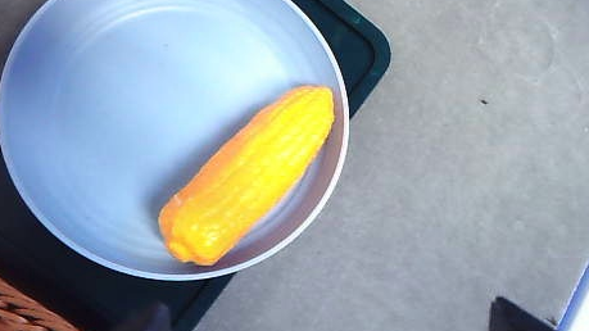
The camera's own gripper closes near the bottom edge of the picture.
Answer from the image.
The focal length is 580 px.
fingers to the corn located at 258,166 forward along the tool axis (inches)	8.4
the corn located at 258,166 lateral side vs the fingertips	left
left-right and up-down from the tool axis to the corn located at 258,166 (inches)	left: 1.7, then down: 1.6
